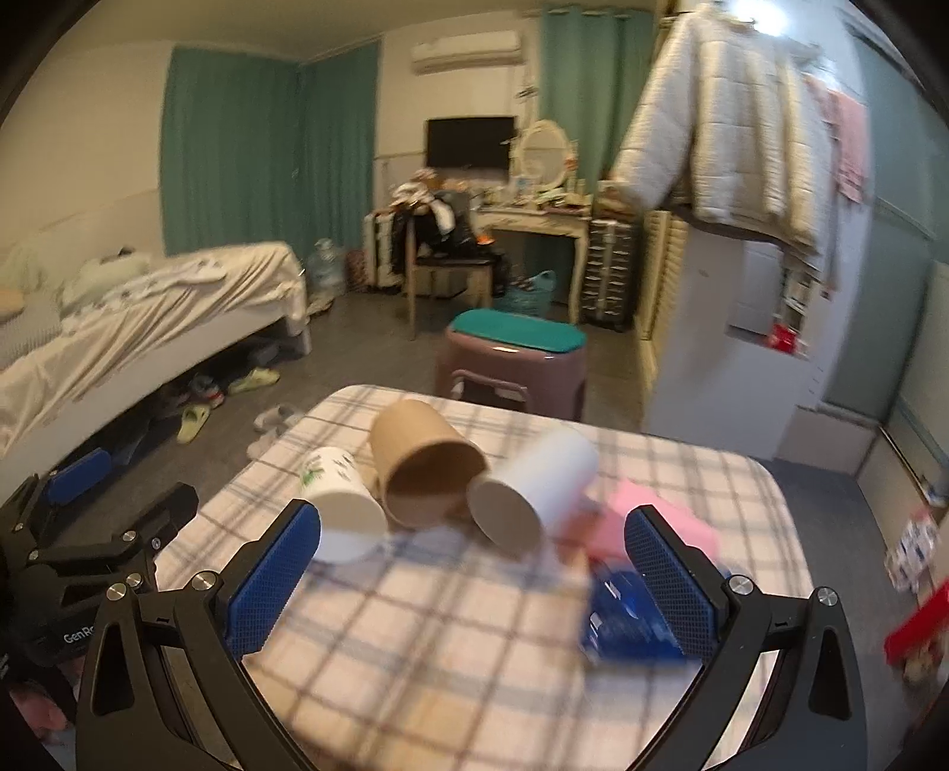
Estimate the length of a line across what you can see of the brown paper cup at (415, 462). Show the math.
Actual size ≈ 8.0 cm
Opposite edges: (377, 470), (479, 450)
Size in pixels = √((479 − 377)² + (470 − 450)²) = 104 px
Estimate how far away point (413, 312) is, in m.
1.870
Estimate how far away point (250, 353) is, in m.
1.621
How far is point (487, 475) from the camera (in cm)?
25.9
